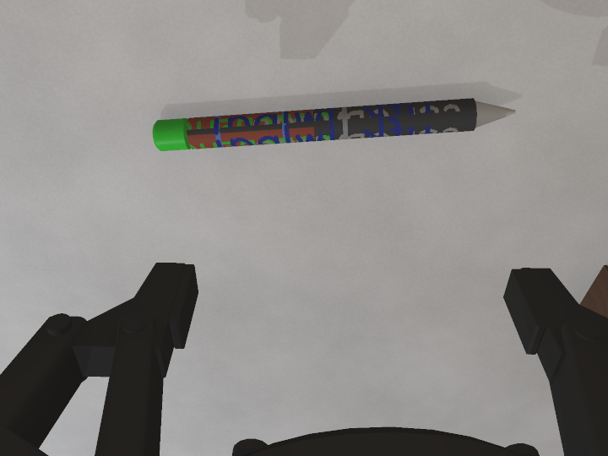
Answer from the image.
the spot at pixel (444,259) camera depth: 20.0cm.
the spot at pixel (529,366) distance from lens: 23.4cm.
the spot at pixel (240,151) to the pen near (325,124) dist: 3.2cm.
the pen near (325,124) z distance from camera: 15.9cm.
